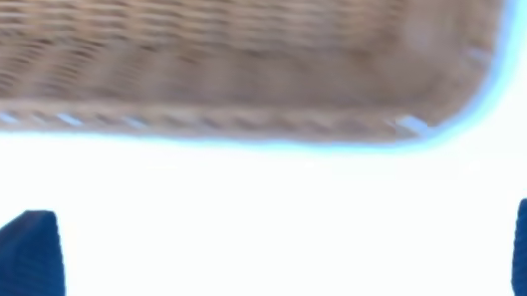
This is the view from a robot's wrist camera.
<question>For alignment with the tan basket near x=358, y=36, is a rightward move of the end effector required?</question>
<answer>Yes</answer>
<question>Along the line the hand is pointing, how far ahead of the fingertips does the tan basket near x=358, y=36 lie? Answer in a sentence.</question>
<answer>The forward offset of the tan basket near x=358, y=36 from the gripper's fingertips along the gripper's axis is 18.1 cm.</answer>
